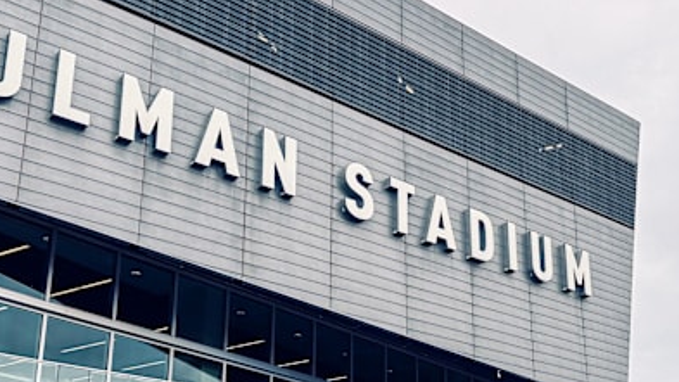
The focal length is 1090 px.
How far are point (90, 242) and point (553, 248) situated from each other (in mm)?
15917

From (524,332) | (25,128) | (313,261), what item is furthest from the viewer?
(524,332)

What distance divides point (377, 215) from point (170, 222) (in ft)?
21.8

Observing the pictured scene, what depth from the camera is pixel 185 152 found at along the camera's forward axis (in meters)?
25.7

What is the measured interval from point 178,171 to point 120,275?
8.95ft

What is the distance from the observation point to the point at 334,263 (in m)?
27.9

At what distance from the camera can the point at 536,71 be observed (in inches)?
1449

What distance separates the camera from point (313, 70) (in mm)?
29169

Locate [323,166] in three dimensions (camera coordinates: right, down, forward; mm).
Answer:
(-395, -627, 28558)

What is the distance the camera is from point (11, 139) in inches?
899

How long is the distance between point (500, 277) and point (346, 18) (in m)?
8.84

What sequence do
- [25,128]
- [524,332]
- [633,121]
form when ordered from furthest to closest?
[633,121]
[524,332]
[25,128]

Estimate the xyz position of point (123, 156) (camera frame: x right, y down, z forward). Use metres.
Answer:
(-4.74, -0.76, 24.54)

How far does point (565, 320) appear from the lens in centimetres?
3400

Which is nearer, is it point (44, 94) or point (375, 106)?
point (44, 94)

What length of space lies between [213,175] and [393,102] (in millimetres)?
7179

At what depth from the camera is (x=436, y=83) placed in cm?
3285

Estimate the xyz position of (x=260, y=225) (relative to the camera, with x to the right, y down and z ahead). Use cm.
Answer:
(-191, 84, 2659)

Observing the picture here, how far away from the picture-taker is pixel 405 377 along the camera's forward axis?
102ft

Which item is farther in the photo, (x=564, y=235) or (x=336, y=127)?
(x=564, y=235)

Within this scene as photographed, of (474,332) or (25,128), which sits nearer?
(25,128)

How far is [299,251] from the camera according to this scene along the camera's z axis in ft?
89.2

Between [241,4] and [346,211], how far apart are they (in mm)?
5923
